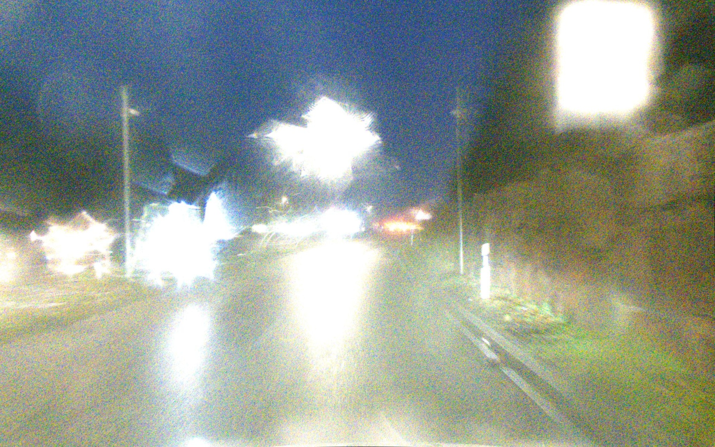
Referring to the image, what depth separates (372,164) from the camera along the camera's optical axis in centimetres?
5333

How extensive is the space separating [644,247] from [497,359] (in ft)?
6.87

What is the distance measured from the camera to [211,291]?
13896 millimetres

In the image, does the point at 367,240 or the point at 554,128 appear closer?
the point at 554,128

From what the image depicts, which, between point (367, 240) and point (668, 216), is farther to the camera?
point (367, 240)

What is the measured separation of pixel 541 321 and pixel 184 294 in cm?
792

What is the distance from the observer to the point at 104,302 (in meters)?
11.0

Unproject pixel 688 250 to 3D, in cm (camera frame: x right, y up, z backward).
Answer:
(301, -27, -556)

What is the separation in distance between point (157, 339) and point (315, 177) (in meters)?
45.3

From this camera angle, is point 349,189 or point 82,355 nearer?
point 82,355

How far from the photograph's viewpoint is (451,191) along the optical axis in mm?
52800

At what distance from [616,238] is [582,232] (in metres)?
0.89

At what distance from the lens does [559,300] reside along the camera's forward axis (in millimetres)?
8643

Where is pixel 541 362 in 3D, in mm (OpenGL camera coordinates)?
(2003, -1523, -6755)

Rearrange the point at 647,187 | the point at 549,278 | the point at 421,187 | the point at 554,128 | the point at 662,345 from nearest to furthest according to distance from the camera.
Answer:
the point at 662,345 → the point at 647,187 → the point at 554,128 → the point at 549,278 → the point at 421,187

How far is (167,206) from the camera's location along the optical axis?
56449 mm

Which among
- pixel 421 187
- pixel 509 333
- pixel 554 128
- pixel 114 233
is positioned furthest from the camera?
pixel 421 187

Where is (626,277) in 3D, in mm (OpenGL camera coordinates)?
(2972, -616, -6778)

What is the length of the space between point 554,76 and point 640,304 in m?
2.73

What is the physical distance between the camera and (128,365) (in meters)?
6.77

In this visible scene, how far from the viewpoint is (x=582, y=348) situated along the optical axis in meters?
6.51

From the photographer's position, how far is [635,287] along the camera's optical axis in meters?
6.50

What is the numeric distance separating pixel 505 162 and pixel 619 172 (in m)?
19.4
